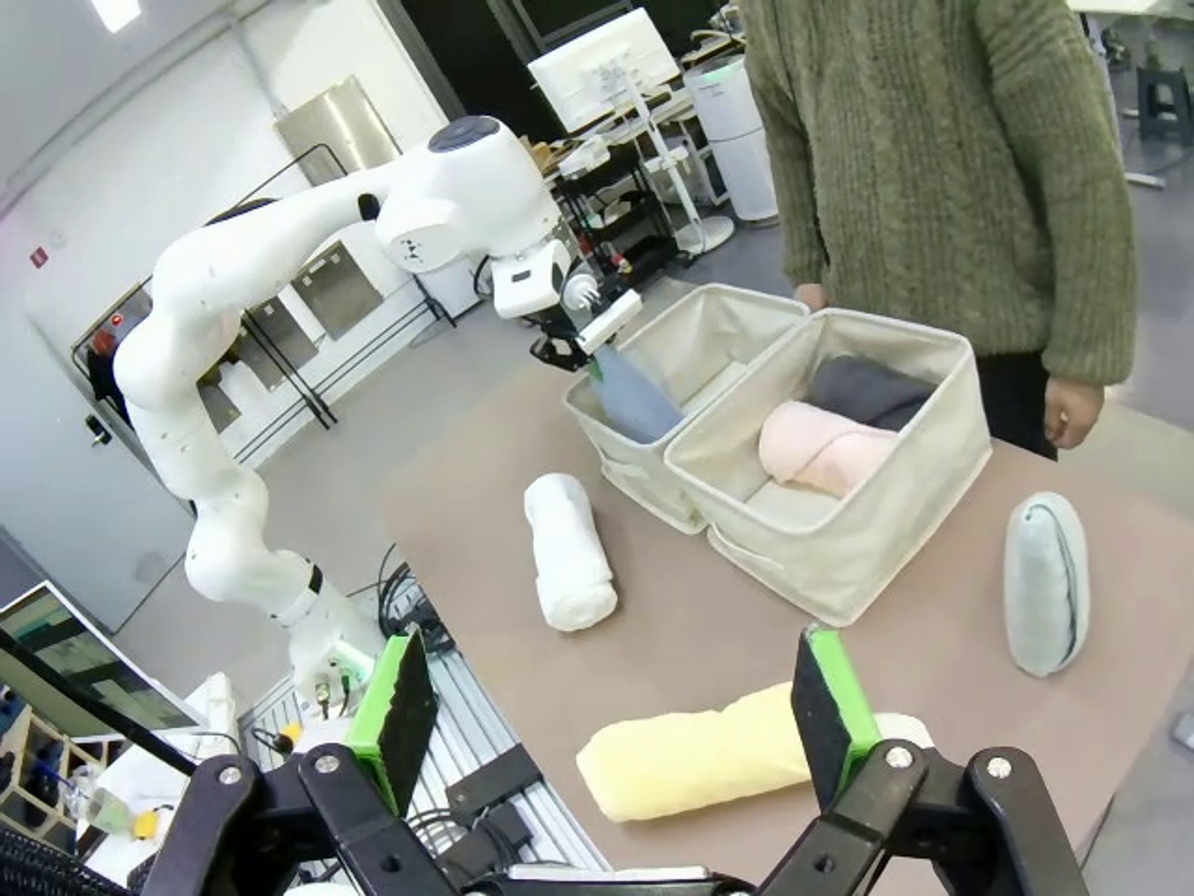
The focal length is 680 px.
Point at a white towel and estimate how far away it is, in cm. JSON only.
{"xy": [579, 598], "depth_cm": 71.7}
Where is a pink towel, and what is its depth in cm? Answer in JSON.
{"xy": [810, 447], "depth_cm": 70.5}
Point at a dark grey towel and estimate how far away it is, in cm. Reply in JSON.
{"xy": [860, 391], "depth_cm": 70.1}
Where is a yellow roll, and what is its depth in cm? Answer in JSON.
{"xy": [674, 764], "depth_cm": 51.2}
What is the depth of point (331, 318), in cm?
411.7
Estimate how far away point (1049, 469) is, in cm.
60.5
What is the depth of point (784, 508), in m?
0.748
